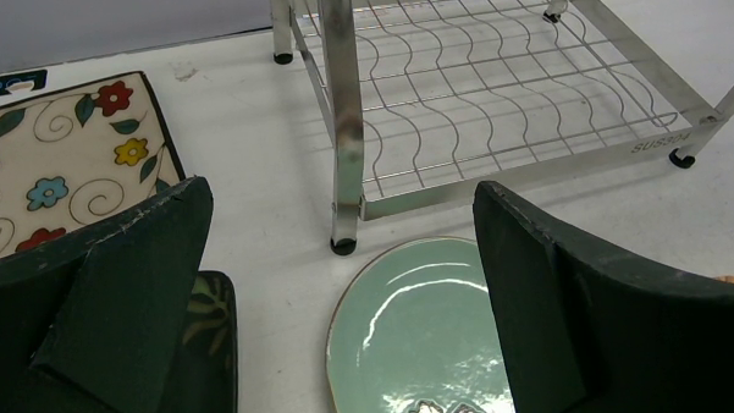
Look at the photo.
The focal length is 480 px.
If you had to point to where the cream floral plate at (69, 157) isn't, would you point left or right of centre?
Right.
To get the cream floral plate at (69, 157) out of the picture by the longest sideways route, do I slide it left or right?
Right.
